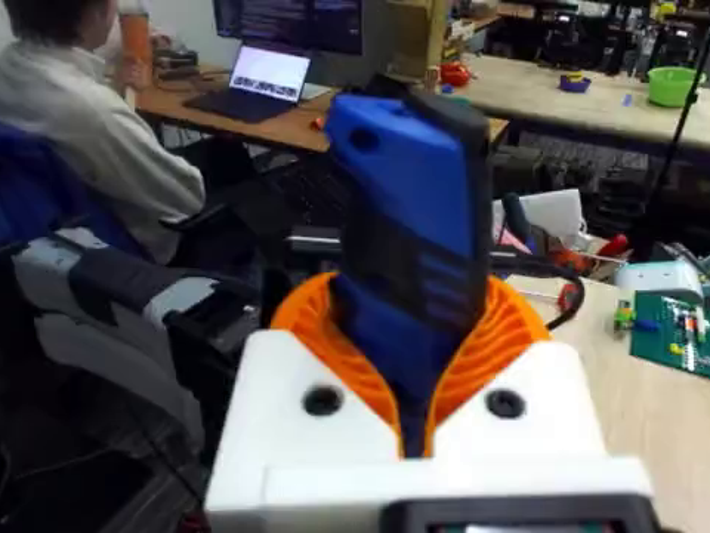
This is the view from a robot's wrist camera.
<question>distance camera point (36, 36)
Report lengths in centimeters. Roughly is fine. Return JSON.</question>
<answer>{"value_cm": 109}</answer>
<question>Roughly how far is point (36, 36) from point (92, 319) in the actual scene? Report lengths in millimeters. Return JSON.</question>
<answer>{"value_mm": 888}</answer>
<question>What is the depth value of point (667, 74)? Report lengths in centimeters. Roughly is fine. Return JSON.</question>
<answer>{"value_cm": 205}</answer>
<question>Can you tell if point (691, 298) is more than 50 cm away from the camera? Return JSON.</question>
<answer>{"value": true}</answer>
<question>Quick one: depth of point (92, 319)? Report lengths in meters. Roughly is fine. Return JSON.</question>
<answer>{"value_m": 0.47}</answer>
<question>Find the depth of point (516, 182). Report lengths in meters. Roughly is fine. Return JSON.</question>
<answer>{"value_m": 2.50}</answer>
